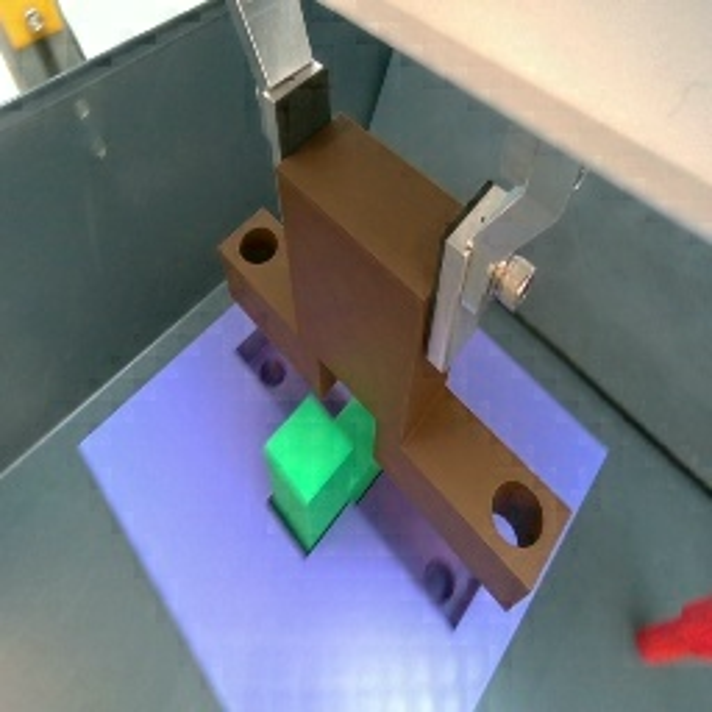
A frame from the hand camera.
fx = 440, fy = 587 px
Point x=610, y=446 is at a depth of 33.3 cm.
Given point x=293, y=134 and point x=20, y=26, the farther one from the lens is point x=20, y=26.
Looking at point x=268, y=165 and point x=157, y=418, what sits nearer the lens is point x=157, y=418.
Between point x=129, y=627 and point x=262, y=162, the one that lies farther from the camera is point x=262, y=162.
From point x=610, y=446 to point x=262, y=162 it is 32.8 cm.
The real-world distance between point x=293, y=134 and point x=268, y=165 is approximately 24.7 cm.
